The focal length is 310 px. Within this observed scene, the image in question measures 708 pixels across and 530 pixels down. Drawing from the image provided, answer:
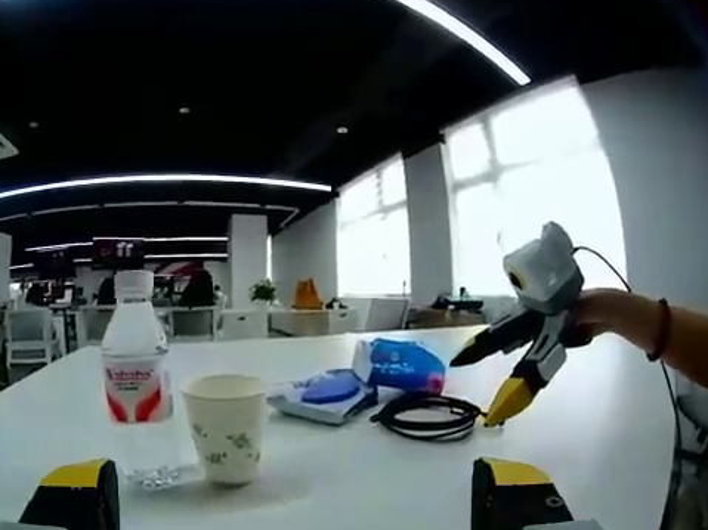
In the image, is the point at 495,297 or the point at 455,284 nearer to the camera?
the point at 495,297

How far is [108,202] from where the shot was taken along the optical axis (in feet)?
13.322

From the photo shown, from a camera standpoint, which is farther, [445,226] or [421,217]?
[421,217]

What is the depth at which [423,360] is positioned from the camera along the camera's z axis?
480 mm

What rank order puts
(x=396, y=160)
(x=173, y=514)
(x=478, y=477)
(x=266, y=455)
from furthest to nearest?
(x=396, y=160)
(x=266, y=455)
(x=173, y=514)
(x=478, y=477)

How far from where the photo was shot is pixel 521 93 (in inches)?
86.99

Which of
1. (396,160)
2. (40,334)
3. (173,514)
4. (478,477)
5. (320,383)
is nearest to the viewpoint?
(478,477)

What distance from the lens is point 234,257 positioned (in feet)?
17.127

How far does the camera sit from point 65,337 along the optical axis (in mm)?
2405

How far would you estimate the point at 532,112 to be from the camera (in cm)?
213.9

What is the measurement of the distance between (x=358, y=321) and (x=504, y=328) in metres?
3.235

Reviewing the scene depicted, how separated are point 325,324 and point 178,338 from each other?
1.594m

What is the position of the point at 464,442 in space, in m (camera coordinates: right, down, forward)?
(0.129, 0.184, 0.289)

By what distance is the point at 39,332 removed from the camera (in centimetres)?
170.1

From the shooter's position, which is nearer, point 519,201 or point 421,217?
point 519,201

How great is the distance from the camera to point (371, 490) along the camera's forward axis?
0.204 meters

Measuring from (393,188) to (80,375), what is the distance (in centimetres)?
390.4

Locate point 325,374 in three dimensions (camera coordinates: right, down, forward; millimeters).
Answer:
(-48, 196, 540)

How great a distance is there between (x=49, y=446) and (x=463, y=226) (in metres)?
3.171

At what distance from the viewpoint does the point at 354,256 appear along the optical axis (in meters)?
4.760

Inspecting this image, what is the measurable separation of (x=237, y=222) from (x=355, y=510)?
563.5cm

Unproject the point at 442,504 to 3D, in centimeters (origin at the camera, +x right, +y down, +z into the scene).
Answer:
(7.7, 17.5, 18.2)

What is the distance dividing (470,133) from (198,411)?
328.0 centimetres
